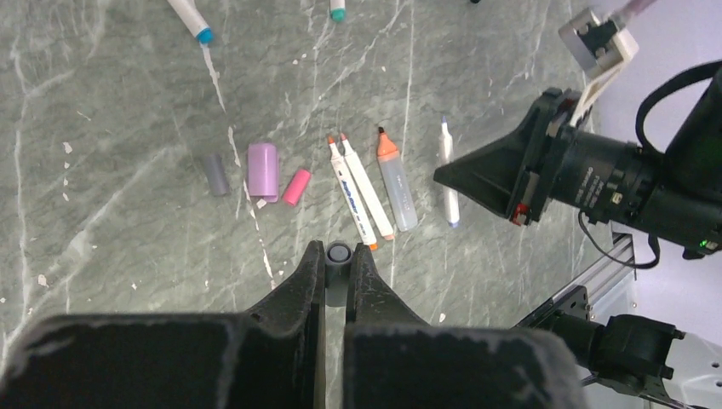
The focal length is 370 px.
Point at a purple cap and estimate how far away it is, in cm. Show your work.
Pixel: (262, 171)
Edges: (262, 142), (262, 198)
Size in the image = 198 − 142 = 56 px
Physical size ≈ 4.2 cm
Depth = focal length × physical size ÷ size in the image = 370 × 4.2 ÷ 56 = 27.8 cm
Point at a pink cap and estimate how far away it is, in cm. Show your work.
Pixel: (295, 186)
Edges: (287, 204), (306, 169)
Size in the image = √((306 − 287)² + (204 − 169)²) = 40 px
Physical size ≈ 3.3 cm
Depth = focal length × physical size ÷ size in the image = 370 × 3.3 ÷ 40 = 30.5 cm
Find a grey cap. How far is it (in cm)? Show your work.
Pixel: (216, 174)
Edges: (209, 154), (221, 195)
Size in the image = √((221 − 209)² + (195 − 154)²) = 43 px
Physical size ≈ 3.1 cm
Depth = focal length × physical size ÷ size in the image = 370 × 3.1 ÷ 43 = 26.7 cm
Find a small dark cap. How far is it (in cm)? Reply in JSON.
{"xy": [340, 252], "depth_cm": 13.2}
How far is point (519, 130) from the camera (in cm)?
27.7
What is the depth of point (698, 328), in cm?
64.0
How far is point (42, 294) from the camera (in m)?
0.222
